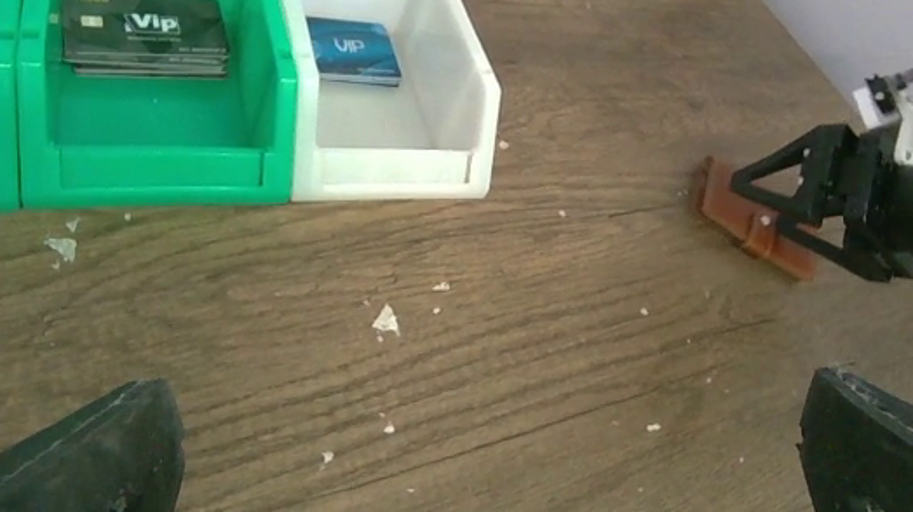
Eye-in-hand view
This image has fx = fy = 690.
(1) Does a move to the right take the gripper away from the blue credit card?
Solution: yep
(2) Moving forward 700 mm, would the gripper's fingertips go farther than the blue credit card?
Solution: yep
